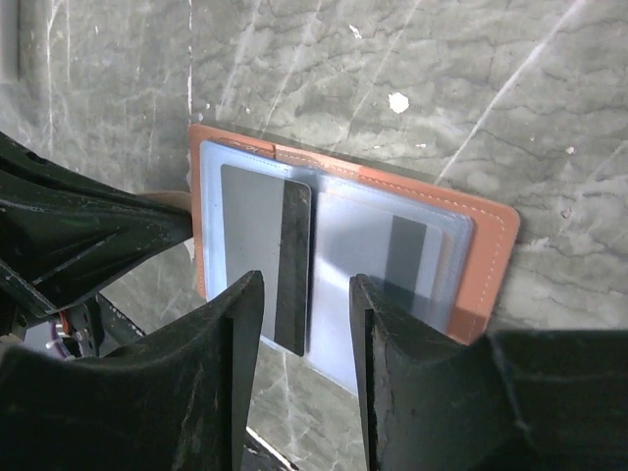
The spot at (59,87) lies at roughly 11.3 inches from the camera.
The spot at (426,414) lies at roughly 2.0 inches from the camera.
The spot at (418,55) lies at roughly 4.9 inches from the camera.
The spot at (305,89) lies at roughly 6.1 inches from the camera.
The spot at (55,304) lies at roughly 7.6 inches from the camera.
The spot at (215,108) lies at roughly 7.5 inches from the camera.
